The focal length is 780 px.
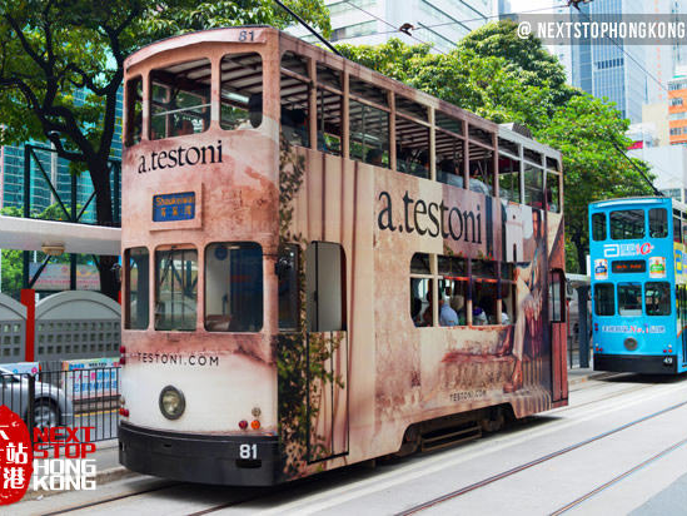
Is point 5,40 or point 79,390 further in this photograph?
point 5,40

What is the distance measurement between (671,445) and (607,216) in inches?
389

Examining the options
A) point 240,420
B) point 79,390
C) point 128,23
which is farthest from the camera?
point 128,23

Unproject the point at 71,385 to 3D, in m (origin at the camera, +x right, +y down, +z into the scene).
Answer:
(-4.02, 1.88, 11.50)

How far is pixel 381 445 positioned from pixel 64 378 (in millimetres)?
5284

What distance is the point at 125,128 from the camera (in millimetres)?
8416

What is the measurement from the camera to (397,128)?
30.6ft

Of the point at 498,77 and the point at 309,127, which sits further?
the point at 498,77

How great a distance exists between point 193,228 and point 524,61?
3376 cm

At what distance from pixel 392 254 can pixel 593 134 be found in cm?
2074

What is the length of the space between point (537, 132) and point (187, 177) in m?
22.0

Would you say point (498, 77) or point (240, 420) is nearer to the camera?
point (240, 420)

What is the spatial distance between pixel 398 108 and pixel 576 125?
65.5 feet

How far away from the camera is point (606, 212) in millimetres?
19499

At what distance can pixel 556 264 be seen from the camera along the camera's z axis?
1296 cm

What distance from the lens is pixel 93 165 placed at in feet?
64.1

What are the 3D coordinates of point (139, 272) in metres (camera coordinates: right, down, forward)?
(-2.11, 0.15, 8.02)

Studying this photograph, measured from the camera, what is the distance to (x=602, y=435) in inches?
451

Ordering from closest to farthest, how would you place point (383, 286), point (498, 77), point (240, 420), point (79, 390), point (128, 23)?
point (240, 420) → point (383, 286) → point (79, 390) → point (128, 23) → point (498, 77)

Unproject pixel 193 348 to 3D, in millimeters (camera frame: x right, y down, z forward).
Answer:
(-1440, 870, 7444)

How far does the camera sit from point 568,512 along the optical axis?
707 cm

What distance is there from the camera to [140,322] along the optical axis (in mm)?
7953

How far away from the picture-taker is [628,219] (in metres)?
19.2
